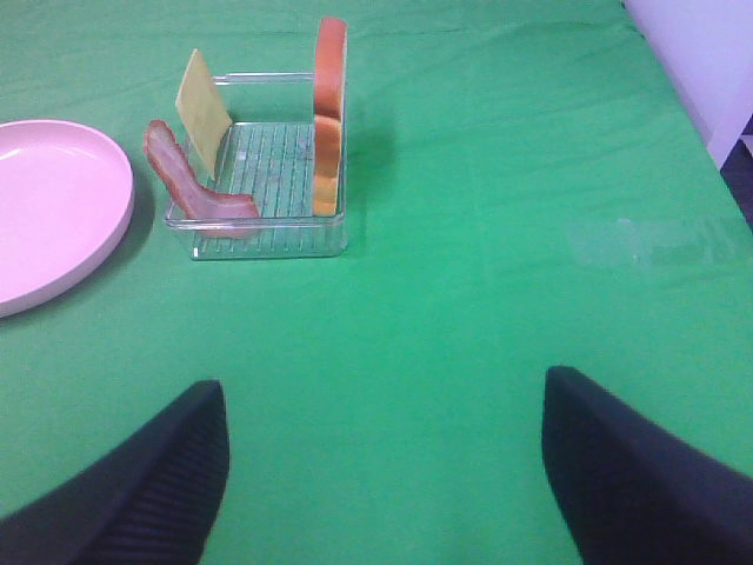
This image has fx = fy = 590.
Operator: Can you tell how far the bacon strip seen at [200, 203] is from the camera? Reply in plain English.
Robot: It's 47.9 cm away.
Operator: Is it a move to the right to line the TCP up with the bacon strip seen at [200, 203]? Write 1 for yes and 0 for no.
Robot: 0
